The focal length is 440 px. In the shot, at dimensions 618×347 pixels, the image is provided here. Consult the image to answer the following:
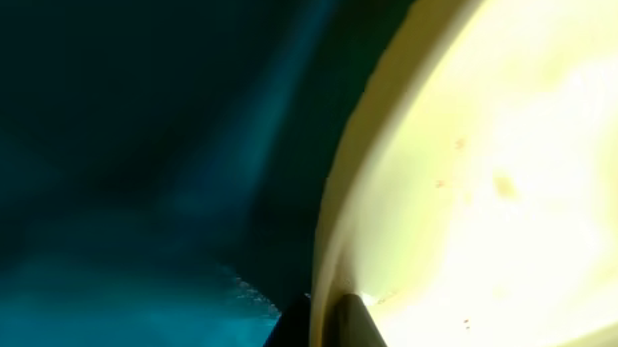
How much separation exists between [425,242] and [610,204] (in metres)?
0.061

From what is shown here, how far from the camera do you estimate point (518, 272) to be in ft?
0.400

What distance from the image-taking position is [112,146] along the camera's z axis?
2.54 inches

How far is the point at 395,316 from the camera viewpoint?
0.367ft

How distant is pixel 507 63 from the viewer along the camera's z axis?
3.30 inches

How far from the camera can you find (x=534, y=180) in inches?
4.08

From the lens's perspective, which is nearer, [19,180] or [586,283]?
[19,180]

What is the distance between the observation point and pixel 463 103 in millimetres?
85

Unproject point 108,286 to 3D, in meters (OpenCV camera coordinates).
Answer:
(-0.036, 0.020, 0.080)

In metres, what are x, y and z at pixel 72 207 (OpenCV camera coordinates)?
(-0.037, 0.005, 0.069)

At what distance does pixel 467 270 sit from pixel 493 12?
6.7 cm

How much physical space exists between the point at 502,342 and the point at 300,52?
122mm

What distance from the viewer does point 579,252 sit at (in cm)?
12.7

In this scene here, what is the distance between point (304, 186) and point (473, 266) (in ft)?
0.188

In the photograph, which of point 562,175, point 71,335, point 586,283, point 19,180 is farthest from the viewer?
point 586,283

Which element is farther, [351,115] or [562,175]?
[562,175]

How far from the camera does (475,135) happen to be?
9.1cm

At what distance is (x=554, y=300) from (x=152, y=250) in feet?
0.410

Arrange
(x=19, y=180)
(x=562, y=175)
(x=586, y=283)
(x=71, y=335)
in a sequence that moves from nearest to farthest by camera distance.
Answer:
(x=19, y=180), (x=71, y=335), (x=562, y=175), (x=586, y=283)

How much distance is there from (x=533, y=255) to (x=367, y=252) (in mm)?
57

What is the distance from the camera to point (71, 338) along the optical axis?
86mm

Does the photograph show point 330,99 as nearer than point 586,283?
Yes

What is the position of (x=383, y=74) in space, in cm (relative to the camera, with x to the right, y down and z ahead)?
(1.3, -1.8, 7.7)
